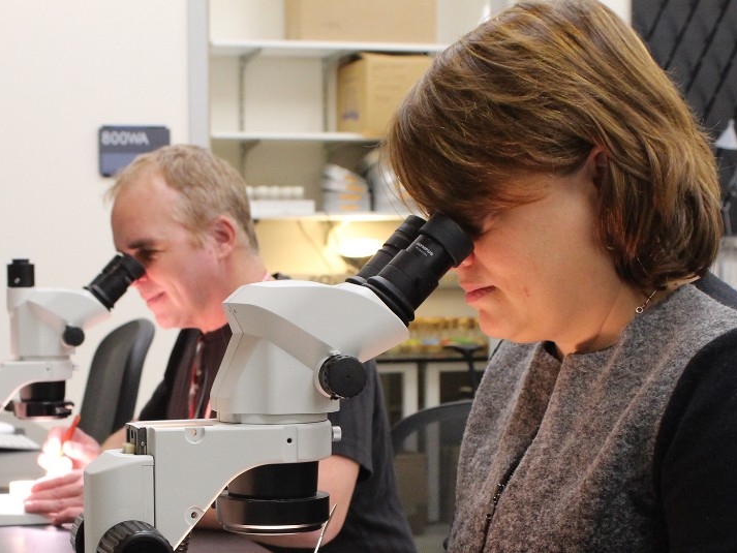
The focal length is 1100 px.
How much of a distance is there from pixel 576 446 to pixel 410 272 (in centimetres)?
30

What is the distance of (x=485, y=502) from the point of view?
1.12 m

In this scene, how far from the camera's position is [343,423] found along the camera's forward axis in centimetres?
147

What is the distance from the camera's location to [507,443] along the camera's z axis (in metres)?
1.16

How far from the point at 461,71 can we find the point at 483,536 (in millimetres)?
457

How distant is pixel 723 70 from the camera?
415 cm

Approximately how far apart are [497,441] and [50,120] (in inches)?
105

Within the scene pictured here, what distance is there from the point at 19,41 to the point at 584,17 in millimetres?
2881

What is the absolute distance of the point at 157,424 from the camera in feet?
2.69

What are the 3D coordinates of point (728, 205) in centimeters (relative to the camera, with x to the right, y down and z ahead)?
(130, -26, 414)

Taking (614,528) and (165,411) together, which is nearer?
(614,528)

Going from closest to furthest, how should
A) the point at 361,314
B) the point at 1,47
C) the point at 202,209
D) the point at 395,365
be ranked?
the point at 361,314 < the point at 202,209 < the point at 1,47 < the point at 395,365

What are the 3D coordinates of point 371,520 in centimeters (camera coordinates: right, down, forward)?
(0, 34, 155)

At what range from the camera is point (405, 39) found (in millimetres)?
4174

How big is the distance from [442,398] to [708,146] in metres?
3.53

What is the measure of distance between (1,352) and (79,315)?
1971mm

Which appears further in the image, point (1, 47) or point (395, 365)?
point (395, 365)

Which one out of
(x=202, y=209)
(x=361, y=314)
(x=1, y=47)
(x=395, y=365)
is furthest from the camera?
(x=395, y=365)

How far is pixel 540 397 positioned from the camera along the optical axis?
115 centimetres

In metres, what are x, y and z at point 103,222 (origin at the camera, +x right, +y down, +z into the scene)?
(-0.87, -0.18, 3.53)

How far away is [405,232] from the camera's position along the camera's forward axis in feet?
2.77

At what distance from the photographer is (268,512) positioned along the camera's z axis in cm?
80

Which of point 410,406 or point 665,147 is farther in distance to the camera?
point 410,406
